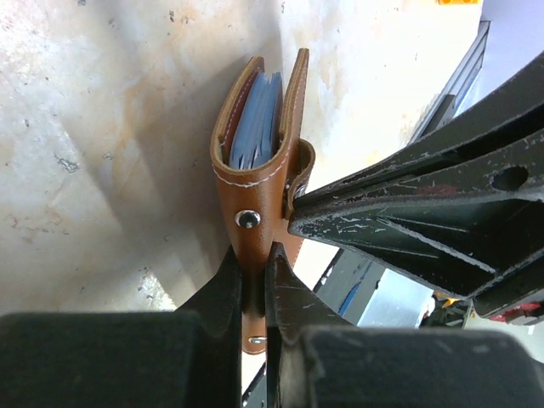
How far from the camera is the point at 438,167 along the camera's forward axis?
13.3 centimetres

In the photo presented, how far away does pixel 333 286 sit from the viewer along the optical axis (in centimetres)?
29.4

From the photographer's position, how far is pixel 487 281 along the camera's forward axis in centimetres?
14.4

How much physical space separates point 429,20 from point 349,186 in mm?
266

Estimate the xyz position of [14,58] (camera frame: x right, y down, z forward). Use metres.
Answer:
(-0.057, -0.032, 0.078)

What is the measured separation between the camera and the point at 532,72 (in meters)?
0.119

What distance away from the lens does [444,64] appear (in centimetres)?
42.0

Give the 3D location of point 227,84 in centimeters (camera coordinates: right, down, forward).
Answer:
(-1.7, -4.5, 13.7)

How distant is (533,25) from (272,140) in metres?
0.637

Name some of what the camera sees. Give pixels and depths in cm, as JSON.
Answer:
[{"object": "bluish-grey credit cards", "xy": [257, 127], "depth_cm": 11.3}, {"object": "brown card holder", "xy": [257, 182], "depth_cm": 9.4}]

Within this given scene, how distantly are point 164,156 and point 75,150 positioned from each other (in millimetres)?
31

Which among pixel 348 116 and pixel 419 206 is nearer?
pixel 419 206

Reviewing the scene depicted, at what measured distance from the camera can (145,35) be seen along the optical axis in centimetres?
10.4

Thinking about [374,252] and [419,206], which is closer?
[419,206]

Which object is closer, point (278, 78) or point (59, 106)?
point (59, 106)

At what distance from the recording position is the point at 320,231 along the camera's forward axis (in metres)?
0.153

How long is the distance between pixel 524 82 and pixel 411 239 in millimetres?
67

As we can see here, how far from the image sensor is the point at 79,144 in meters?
0.096
